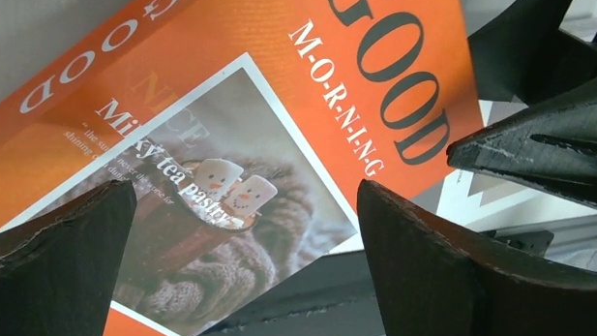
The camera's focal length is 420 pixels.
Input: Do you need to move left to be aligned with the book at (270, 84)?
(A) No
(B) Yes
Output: (A)
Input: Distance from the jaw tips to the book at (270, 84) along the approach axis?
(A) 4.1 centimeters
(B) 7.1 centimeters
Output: (A)
